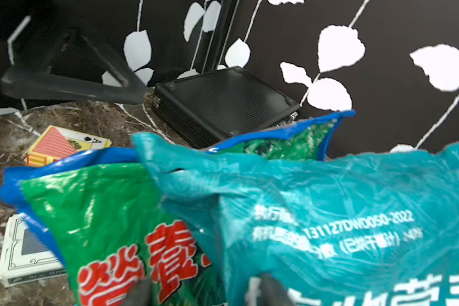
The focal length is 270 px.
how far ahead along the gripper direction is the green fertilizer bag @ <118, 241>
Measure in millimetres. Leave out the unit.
25
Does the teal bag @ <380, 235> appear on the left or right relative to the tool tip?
right
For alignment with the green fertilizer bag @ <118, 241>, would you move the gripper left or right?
left
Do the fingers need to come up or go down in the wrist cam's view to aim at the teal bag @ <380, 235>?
up
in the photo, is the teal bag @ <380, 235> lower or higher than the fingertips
higher
